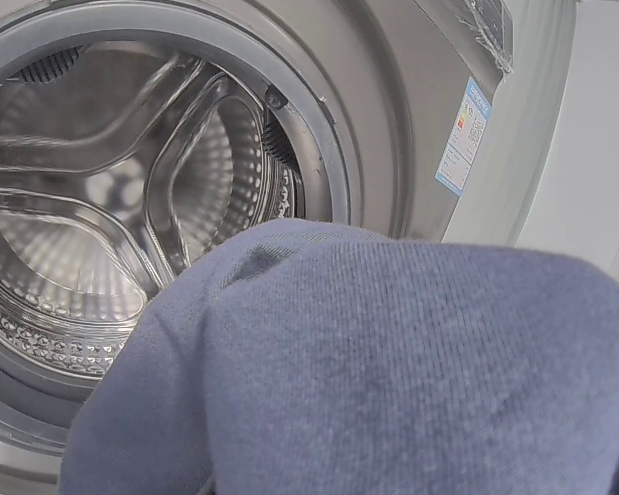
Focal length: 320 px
Please determine how far apart the surface at (x=425, y=42) and the surface at (x=97, y=38) are. Report lengths in mm. Use a full sentence.
The segment joining the surface at (x=425, y=42) and the surface at (x=97, y=38) has a length of 238 mm.

Does the surface at (x=97, y=38) lie beyond 300 mm of the camera?
no

Please tell me whether the surface at (x=328, y=20) or the surface at (x=377, y=60) is farther from the camera. Use a full sentence.
Between the surface at (x=328, y=20) and the surface at (x=377, y=60), the greater distance from the camera belongs to the surface at (x=377, y=60).

What distance separates the surface at (x=110, y=192) from the camera (mm)? Use a full sentence.
The distance between the lens and the surface at (x=110, y=192) is 389 mm.

Let me know whether the surface at (x=68, y=415) is farther from the camera than 500 mm.
no

What's the distance between the surface at (x=328, y=20) and the surface at (x=377, y=60) (mm)? Use a full sentence.
Between the surface at (x=328, y=20) and the surface at (x=377, y=60), the distance is 50 mm.

